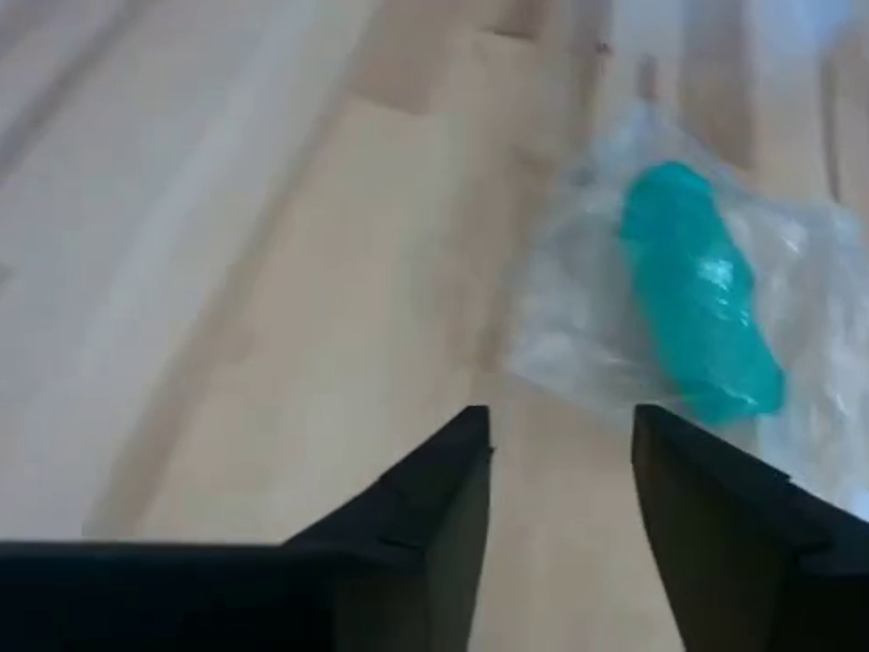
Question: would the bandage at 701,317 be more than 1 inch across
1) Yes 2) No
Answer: 1) Yes

